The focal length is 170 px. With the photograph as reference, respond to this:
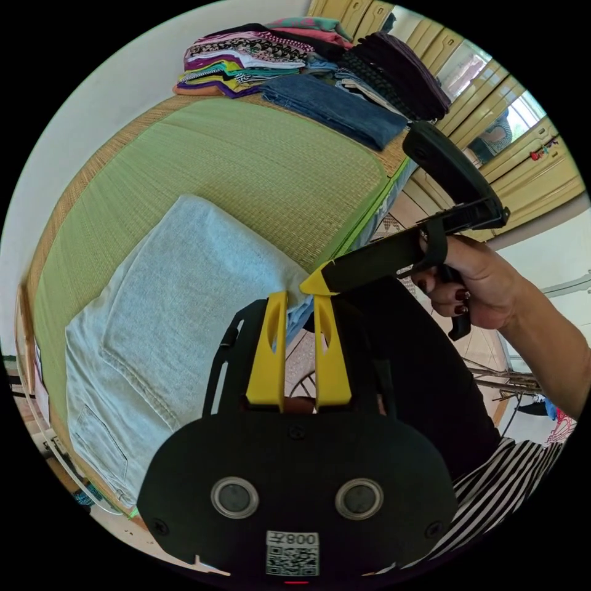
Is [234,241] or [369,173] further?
[369,173]

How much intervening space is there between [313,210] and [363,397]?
0.979ft

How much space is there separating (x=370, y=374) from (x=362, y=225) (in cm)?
28.9

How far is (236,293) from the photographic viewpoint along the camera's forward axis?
220mm

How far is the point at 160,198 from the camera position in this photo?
0.829 ft

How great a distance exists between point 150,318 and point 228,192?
0.255 m

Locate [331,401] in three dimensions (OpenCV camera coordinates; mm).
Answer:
(13, 40, 62)

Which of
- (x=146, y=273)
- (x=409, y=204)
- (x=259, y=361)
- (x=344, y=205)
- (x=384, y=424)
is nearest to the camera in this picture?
(x=384, y=424)

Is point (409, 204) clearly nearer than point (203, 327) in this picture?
No

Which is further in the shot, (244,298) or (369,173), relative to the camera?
(369,173)

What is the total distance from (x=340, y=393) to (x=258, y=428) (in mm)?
35

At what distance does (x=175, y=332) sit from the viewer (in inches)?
8.13

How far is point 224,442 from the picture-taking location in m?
0.042

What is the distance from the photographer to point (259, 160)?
11.42 inches

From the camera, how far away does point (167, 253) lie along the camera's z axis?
212 mm

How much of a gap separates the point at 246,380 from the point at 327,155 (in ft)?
1.494

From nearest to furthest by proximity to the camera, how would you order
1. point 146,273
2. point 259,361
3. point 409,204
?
point 259,361 → point 146,273 → point 409,204

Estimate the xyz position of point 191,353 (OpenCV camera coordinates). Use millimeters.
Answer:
(-150, 72, 207)

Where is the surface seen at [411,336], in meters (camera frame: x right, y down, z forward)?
(0.148, 0.046, 0.198)

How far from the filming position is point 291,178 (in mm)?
291

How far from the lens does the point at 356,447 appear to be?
0.042 metres

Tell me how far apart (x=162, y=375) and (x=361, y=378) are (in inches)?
10.82

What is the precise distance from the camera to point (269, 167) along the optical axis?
0.289m
